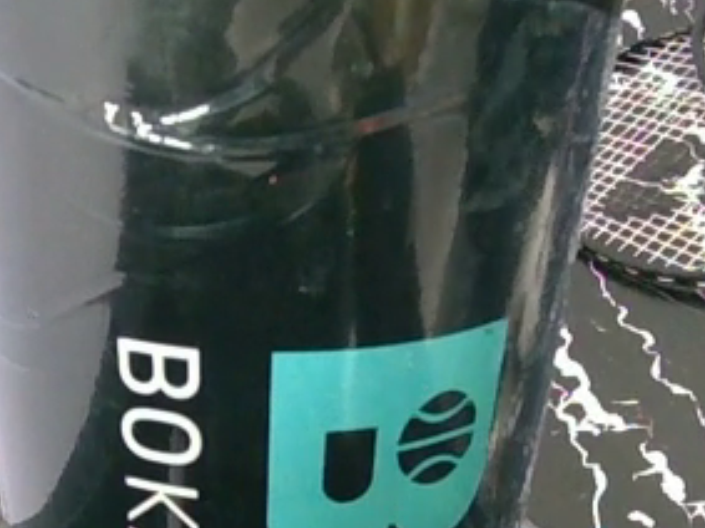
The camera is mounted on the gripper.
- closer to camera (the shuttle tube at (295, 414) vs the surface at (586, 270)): The shuttle tube at (295, 414).
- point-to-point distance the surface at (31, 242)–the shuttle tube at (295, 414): 1.1 inches.
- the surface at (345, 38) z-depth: 2.9 inches.
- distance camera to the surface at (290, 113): 3.0 inches.
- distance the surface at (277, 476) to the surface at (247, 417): 0.3 inches.
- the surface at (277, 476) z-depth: 3.4 inches.
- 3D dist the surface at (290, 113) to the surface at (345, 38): 0.3 inches.
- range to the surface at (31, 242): 3.3 inches.
